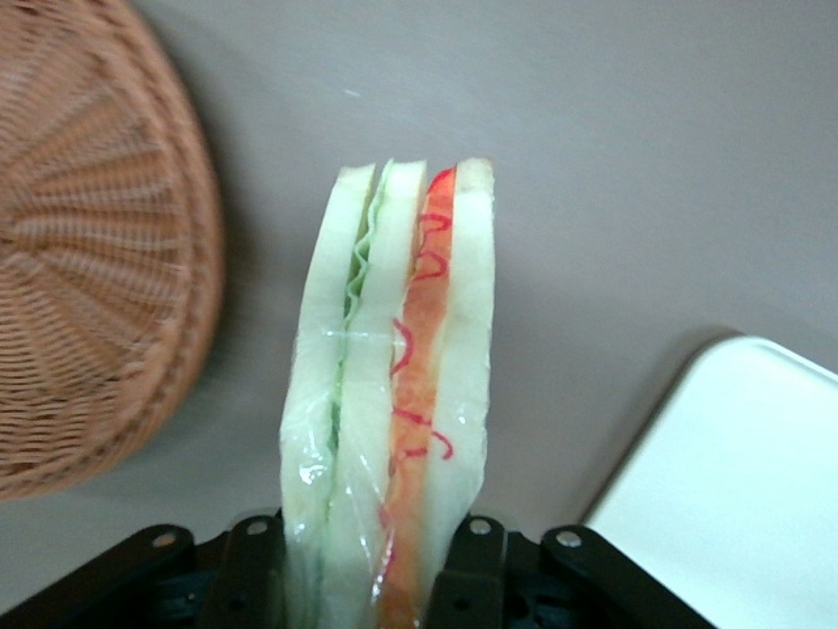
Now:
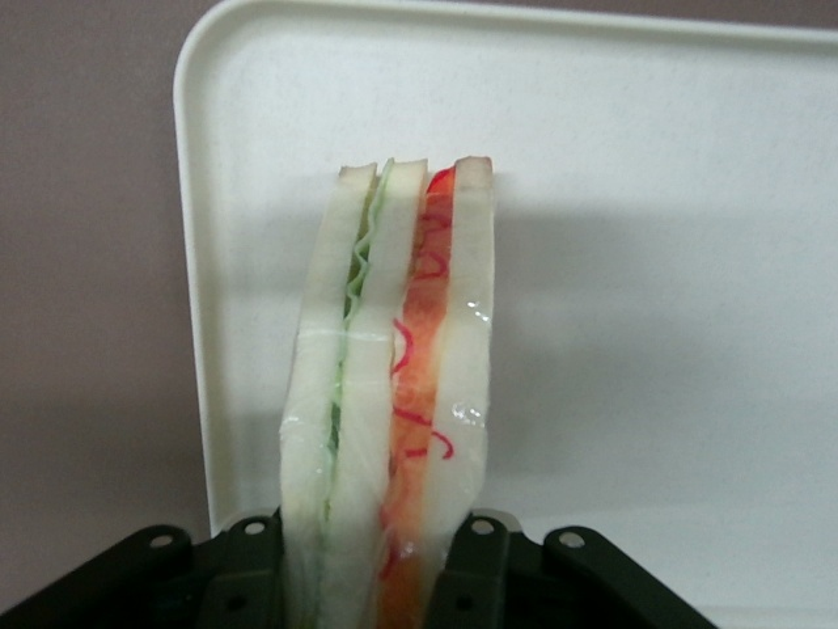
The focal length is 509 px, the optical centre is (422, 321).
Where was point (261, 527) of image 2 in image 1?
on the gripper
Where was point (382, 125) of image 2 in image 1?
[777, 407]
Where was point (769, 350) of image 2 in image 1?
out of view
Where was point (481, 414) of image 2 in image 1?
moved
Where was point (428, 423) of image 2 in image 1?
moved
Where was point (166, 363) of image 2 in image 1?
[577, 473]
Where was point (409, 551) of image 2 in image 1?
moved
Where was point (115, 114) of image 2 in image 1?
[644, 344]
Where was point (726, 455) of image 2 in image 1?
out of view
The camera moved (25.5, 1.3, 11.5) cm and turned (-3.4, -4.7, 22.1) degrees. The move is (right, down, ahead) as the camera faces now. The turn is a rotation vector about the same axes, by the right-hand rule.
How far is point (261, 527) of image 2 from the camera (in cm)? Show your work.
Same point in image 1: it moves with the camera, so can't triangulate
Depth ~ 11.6 cm
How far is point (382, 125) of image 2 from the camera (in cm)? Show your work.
Same point in image 1: (777, 407)
Lens distortion: small
Corrected for the turn = (777, 407) rotated by (3.4, 4.7, -22.1) degrees = (843, 225)
Shift in x = 843 - 382 = 461 px
Pixels from centre = 843 - 422 = 421 px
Depth = (focal length * move right - pixels from centre * move ahead) / shift = (509 * 25.5 - 421 * 11.5) / 461 = (12979.5 - 4841.5) / 461 = 8138 / 461 = 17.7 cm
